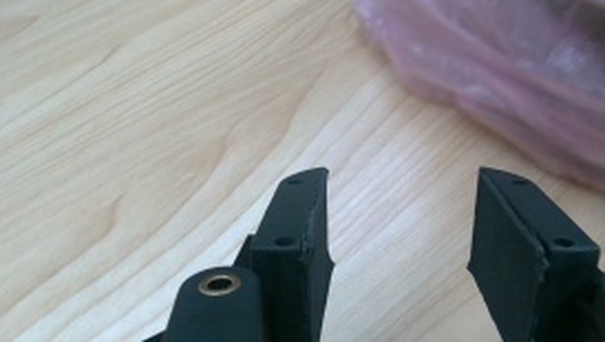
Prompt: How much distance separates the camera from point (279, 9) in centimetres? Leave out the unit.
Response: 28.0

Prompt: For point (449, 69) and point (508, 321), which is farther from the camera?
Response: point (449, 69)

Prompt: point (493, 98) further than 30 centimeters from cam
Yes or no?
Response: no

Prompt: I want to know how far point (96, 250) is from point (312, 162). In centimetres, please. Leave out the unit.
Response: 8.8

Prompt: Need the closer of point (528, 287) and point (312, 162) to the camera.
Response: point (528, 287)

Prompt: What's the camera's distance to point (96, 250) in centimetres? Leave out the unit.
Response: 18.5

